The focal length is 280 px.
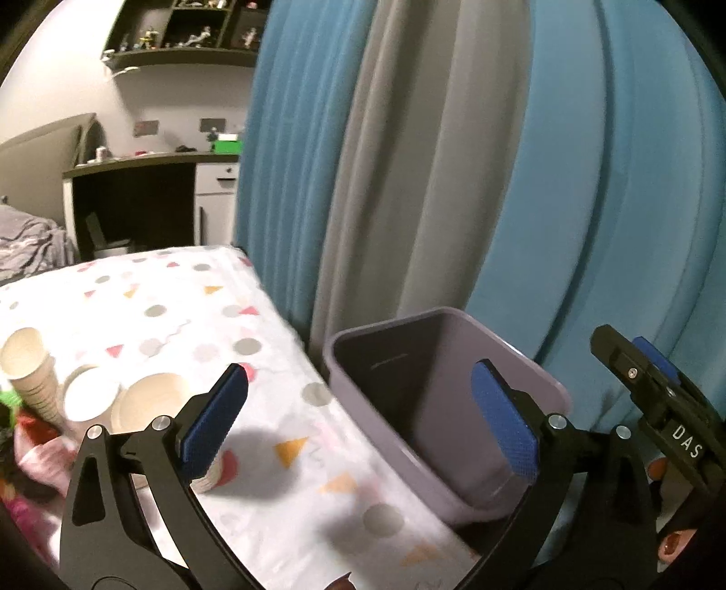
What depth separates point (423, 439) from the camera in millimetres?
454

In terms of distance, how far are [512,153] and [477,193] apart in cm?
7.7

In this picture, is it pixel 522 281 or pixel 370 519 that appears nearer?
pixel 370 519

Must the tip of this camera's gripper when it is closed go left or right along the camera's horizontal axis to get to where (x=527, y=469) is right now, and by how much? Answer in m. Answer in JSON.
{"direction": "right", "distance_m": 0.049}

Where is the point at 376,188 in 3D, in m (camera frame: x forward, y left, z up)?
(0.397, -0.026, 0.152)

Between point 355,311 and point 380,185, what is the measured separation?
21.8 cm

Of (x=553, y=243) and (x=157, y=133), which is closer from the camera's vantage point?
(x=553, y=243)

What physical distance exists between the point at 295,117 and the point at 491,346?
673mm

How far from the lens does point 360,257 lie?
446 mm

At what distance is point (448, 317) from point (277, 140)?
2.308 feet

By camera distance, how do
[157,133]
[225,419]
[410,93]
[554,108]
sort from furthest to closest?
[157,133], [410,93], [554,108], [225,419]

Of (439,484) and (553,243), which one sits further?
(553,243)

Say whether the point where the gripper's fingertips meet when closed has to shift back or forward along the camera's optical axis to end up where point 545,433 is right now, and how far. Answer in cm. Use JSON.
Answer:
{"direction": "back", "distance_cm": 7.1}

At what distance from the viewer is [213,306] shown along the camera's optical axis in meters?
0.343

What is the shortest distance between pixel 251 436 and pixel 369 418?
0.332 ft

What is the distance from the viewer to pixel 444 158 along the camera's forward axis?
1.071 feet

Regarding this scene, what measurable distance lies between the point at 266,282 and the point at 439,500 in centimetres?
82.0

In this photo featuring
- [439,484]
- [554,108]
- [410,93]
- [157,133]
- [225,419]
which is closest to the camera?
[225,419]

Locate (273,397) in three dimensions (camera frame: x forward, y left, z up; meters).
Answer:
(0.240, 0.081, -0.102)

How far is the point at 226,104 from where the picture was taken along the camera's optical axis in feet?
4.352

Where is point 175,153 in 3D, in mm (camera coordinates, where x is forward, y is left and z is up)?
(1249, 1110, 824)

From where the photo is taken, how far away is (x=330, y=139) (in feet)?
1.462

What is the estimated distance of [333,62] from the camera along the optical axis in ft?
1.359

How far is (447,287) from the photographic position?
38.8 cm

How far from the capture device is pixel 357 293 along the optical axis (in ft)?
1.556

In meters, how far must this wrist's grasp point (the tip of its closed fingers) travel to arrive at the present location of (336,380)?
0.130

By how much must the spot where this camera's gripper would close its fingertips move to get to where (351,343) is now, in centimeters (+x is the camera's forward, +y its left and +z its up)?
(15.5, 0.8, -2.2)
